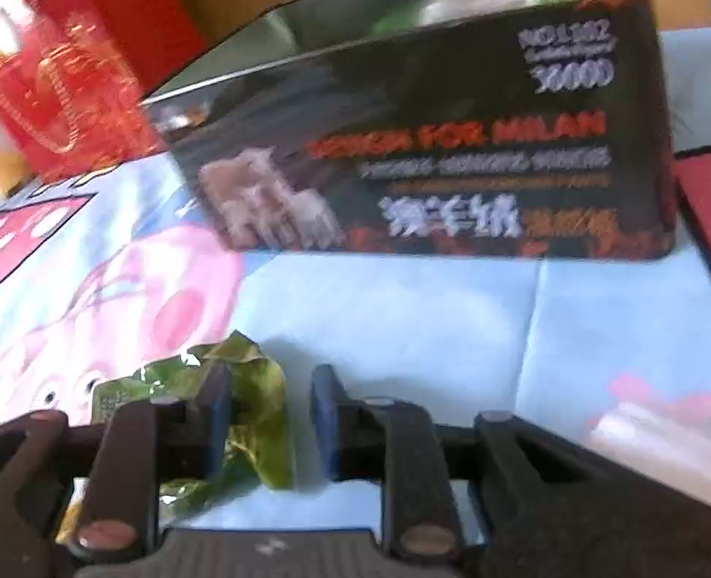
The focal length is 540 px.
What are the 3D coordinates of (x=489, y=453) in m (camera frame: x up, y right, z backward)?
(-0.026, 0.022, -0.083)

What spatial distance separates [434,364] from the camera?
0.533 feet

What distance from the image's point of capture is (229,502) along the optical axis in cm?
14.1

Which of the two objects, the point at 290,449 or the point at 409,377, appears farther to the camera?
the point at 409,377

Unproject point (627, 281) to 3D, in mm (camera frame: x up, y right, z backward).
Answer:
(1, 86, -155)

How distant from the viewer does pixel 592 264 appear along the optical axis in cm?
16.4

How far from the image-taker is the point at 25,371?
24.2 cm

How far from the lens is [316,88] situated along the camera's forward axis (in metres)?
0.165

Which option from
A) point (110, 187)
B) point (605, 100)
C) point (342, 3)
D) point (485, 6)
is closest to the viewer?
point (605, 100)

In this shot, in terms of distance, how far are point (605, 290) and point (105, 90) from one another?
392mm

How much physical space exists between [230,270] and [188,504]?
0.123 metres

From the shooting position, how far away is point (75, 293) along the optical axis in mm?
282

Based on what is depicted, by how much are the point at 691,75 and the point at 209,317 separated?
0.870ft

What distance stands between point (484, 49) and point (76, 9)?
0.344 m

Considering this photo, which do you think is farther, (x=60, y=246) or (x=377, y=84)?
(x=60, y=246)

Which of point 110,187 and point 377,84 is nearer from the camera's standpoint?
point 377,84

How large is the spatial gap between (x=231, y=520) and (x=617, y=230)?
0.141 metres

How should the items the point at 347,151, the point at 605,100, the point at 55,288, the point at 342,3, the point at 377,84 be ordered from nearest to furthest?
the point at 605,100, the point at 377,84, the point at 347,151, the point at 342,3, the point at 55,288

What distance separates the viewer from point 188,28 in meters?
0.418

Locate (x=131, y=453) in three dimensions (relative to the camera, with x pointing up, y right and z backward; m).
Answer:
(-0.025, -0.033, -0.074)

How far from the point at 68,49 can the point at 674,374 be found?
1.449ft

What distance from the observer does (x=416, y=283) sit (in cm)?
19.1

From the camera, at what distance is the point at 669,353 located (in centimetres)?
13.2
